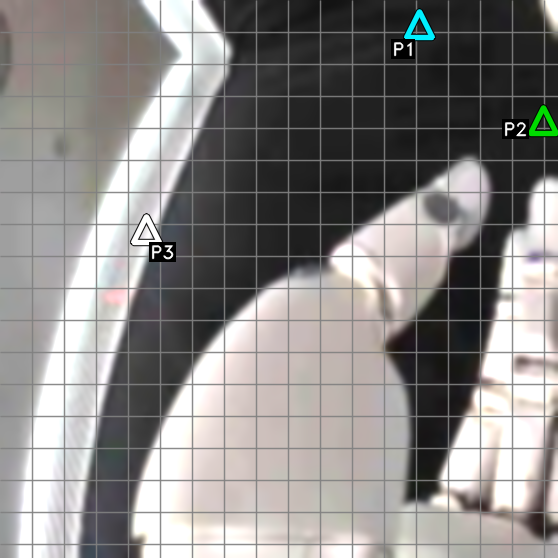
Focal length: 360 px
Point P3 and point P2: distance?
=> 1407 millimeters
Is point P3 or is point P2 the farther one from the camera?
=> point P3
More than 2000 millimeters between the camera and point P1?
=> no
